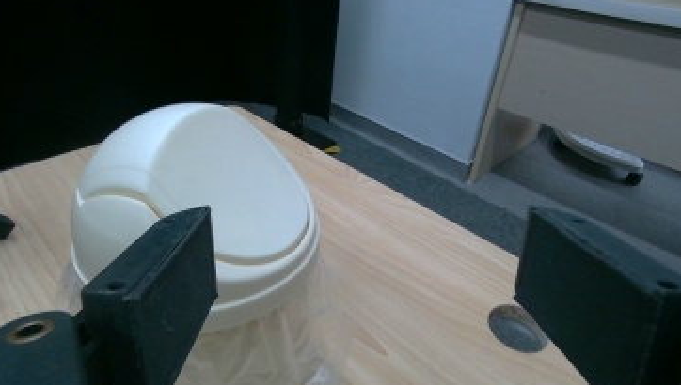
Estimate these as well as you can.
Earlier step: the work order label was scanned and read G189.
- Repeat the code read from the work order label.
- G189
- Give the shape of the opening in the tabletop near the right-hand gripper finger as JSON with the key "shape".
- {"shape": "round"}
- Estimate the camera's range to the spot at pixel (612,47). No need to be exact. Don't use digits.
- One thousand one hundred thirty-seven millimetres.
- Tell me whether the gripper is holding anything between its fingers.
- No, nothing is held.
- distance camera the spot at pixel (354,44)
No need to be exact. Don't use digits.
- One thousand seven hundred forty-eight millimetres.
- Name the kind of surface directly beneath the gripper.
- a light wood-grain tabletop
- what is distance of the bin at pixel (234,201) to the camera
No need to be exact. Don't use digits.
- One hundred ninety-eight millimetres.
